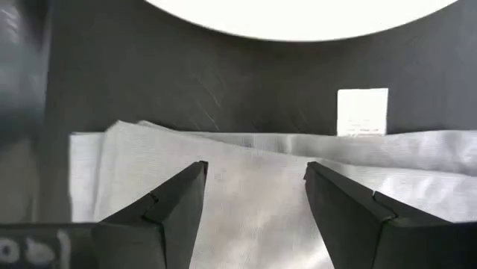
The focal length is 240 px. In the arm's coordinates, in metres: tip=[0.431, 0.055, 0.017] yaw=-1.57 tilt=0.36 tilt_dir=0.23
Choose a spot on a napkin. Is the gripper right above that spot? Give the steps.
Napkin: pixel (254, 217)
Where the gripper would land: (260, 170)
Error right in the picture: about -0.003 m
Error up in the picture: about -0.025 m
Picture right, in the arm's axes = (cos(yaw), sin(yaw)) = (cos(-1.57), sin(-1.57)) = (0.001, -1.000)
Picture up, in the arm's axes = (-sin(yaw), cos(yaw)) = (1.000, 0.001)
Move = error right * picture right + error up * picture up = -0.003 * (0.001, -1.000) + (-0.025) * (1.000, 0.001) = (-0.025, 0.003) m
Target = tip + move = (0.431, 0.055) + (-0.025, 0.003) = (0.406, 0.058) m
Length of the move = sqrt((-0.025)^2 + 0.003^2) = 0.025 m
Lined up (within 0.02 m)? 0.025 >= 0.02, so no
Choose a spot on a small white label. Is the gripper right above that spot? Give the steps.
Small white label: pixel (362, 113)
Where the gripper would land: (260, 170)
Error right in the picture: about 0.053 m
Error up in the picture: about 0.030 m
Picture right, in the arm's axes = (cos(yaw), sin(yaw)) = (cos(-1.57), sin(-1.57)) = (0.001, -1.000)
Picture up, in the arm's axes = (-sin(yaw), cos(yaw)) = (1.000, 0.001)
Move = error right * picture right + error up * picture up = 0.053 * (0.001, -1.000) + 0.030 * (1.000, 0.001) = (0.030, -0.053) m
Target = tip + move = (0.431, 0.055) + (0.030, -0.053) = (0.461, 0.002) m
Length of the move = sqrt(0.030^2 + (-0.053)^2) = 0.061 m
Lined up (within 0.02 m)? 0.061 >= 0.02, so no
